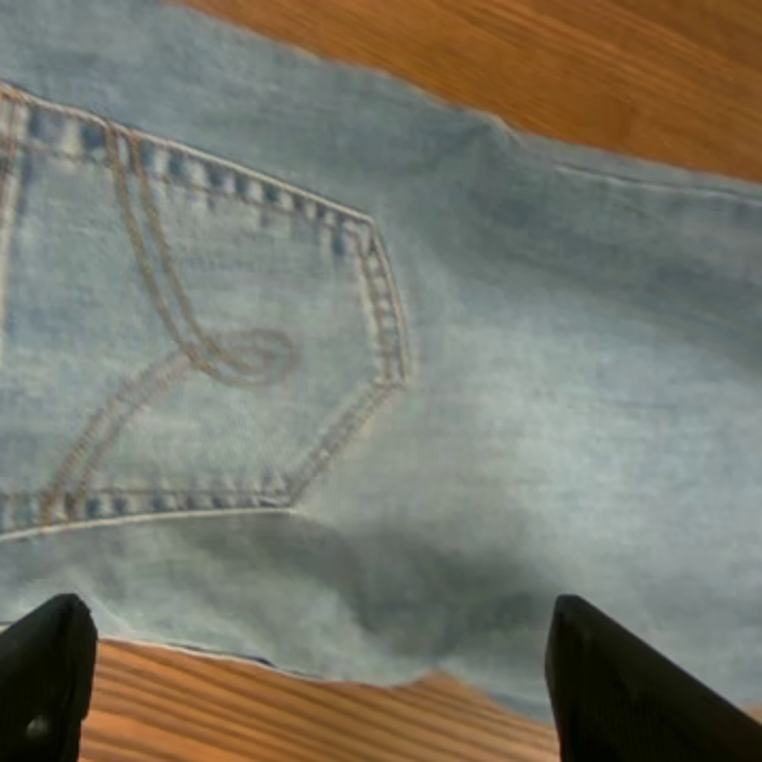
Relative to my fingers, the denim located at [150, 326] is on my left.
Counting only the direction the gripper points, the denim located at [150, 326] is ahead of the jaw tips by 6 inches.
